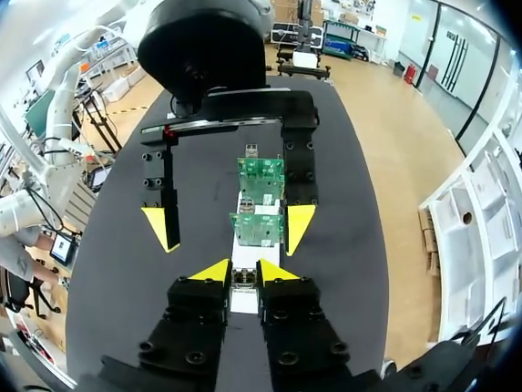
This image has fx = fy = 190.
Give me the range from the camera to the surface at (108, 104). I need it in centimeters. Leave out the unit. 207.5
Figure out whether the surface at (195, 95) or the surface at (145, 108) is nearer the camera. surface at (195, 95)
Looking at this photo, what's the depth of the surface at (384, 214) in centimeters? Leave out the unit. 116.3
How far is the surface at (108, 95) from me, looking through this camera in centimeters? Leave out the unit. 197.9
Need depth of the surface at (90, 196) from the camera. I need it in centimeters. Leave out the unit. 56.3
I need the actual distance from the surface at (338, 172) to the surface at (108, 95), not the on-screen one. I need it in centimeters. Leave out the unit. 333.1
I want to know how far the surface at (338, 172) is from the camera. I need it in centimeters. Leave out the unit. 40.9
